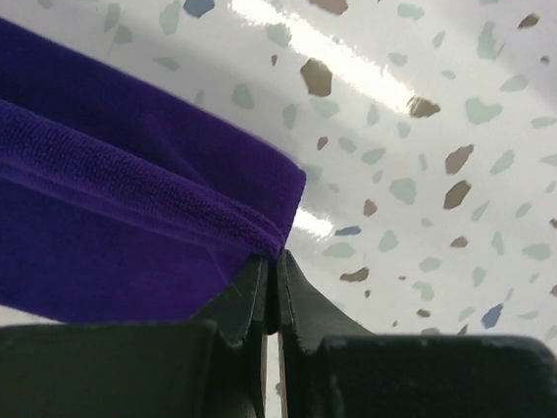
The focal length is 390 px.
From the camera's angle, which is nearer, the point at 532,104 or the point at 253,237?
the point at 253,237

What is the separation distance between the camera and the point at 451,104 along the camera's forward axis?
0.713ft

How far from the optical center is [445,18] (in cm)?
20.0

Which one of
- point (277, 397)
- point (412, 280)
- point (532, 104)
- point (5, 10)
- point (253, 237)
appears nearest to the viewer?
point (253, 237)

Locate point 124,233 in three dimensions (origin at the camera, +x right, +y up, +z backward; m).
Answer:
(-0.088, -0.014, -0.219)

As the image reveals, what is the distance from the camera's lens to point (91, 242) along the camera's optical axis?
0.22 metres

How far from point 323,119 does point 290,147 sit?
24 millimetres

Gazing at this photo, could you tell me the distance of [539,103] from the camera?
0.718ft

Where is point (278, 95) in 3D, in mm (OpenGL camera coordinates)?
(0, 62, -212)

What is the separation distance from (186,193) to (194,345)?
0.405ft

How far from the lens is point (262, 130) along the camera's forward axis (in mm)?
219

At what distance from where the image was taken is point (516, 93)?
21.7 cm

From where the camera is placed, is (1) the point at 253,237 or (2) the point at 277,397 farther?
(2) the point at 277,397

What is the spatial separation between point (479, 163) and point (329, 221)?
3.79 inches

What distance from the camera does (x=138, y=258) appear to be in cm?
22.8

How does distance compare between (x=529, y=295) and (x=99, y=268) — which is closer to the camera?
(x=99, y=268)

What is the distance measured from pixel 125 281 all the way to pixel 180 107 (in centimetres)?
11.1

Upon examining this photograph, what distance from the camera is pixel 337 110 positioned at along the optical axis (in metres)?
0.22

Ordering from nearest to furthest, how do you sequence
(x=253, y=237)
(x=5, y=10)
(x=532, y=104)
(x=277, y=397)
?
1. (x=253, y=237)
2. (x=5, y=10)
3. (x=532, y=104)
4. (x=277, y=397)

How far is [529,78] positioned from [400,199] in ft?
0.32

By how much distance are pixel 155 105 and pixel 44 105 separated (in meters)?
0.06

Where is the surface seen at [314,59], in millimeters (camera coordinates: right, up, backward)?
(19, 80, -206)

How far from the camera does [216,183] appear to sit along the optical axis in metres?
0.21
